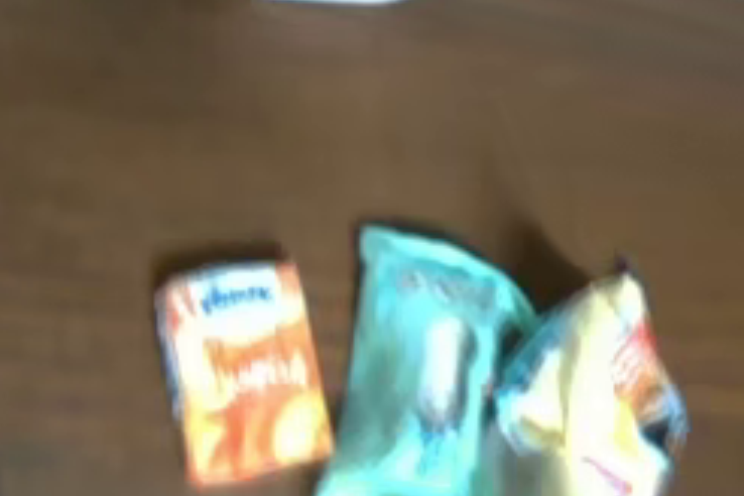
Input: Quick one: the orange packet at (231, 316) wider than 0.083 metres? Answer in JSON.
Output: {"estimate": false}
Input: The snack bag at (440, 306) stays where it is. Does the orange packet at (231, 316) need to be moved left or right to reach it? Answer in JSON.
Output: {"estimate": "right"}
